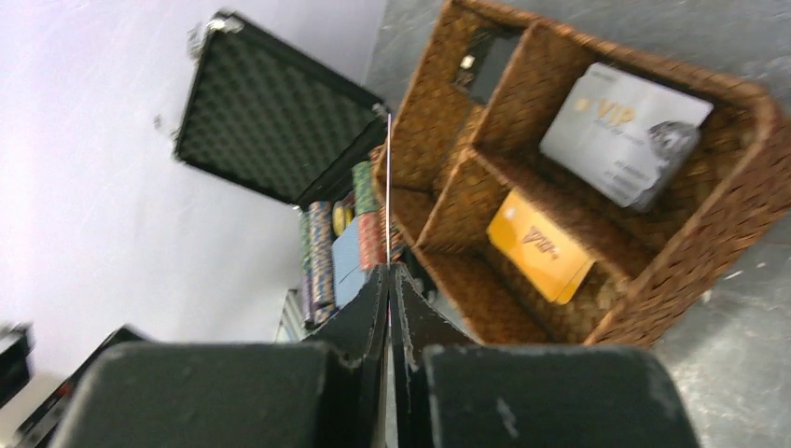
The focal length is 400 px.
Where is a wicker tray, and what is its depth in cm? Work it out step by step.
Position in the image: (468, 156)
Edges: (392, 141), (742, 251)
Size in the image = √((742 - 392)² + (251 - 141)²) = 367 px
Physical size ≈ 27.6 cm
Depth = focal length × physical size / size in the image = 400 × 27.6 / 367 = 30.1 cm
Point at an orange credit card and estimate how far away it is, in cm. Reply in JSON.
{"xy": [548, 256], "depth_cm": 29.0}
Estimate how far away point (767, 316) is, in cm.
20.7
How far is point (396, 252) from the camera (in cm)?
43.2
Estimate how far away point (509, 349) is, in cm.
3.4
